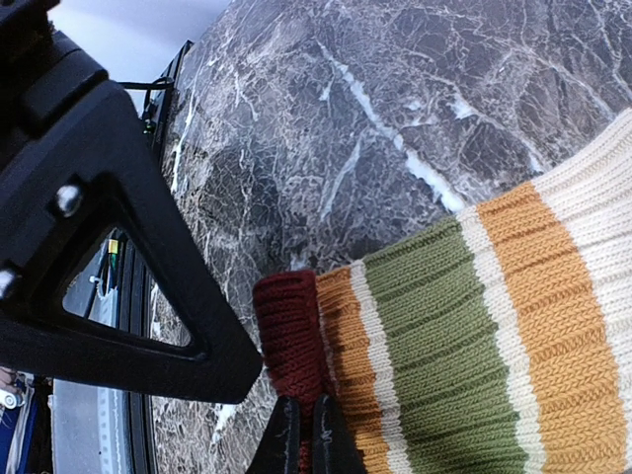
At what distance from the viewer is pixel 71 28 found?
1.171 feet

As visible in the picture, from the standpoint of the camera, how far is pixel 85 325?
0.076m

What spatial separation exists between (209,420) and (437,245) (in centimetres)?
12.6

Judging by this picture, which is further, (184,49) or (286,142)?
(184,49)

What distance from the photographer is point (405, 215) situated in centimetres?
10.2

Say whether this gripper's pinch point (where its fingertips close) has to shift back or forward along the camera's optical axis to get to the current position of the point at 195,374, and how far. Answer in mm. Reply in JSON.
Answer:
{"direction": "back", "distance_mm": 20}

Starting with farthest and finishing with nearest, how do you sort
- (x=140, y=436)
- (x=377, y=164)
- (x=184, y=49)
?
(x=184, y=49) > (x=140, y=436) > (x=377, y=164)

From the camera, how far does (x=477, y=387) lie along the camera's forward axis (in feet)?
0.226

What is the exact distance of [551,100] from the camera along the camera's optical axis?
0.248 feet

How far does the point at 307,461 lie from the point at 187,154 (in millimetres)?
232

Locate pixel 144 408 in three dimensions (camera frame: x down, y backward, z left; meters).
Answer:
(0.113, -0.188, 0.107)

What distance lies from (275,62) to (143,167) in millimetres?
163

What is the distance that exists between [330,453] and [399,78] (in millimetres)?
127

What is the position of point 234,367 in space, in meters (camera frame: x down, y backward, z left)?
(0.033, -0.080, 0.018)

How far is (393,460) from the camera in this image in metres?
0.077

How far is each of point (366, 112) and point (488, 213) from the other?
67 millimetres

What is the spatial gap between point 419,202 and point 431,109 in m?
0.035

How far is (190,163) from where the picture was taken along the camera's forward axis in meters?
0.237

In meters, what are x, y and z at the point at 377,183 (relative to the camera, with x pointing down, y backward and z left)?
(-0.019, -0.113, -0.024)

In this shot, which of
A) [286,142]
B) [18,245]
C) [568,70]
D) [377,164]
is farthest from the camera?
[286,142]

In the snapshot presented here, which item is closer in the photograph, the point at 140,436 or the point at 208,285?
the point at 208,285

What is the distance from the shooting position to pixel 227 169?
19.1 centimetres

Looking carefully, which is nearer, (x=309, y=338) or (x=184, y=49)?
(x=309, y=338)

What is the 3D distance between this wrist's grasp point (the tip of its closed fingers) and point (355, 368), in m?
0.019

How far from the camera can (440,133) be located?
0.100m

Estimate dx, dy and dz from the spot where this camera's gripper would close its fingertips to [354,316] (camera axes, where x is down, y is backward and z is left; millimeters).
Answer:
(-28, -8, -14)

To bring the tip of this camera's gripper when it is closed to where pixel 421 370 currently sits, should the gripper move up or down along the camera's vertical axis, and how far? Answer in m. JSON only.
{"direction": "up", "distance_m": 0.017}
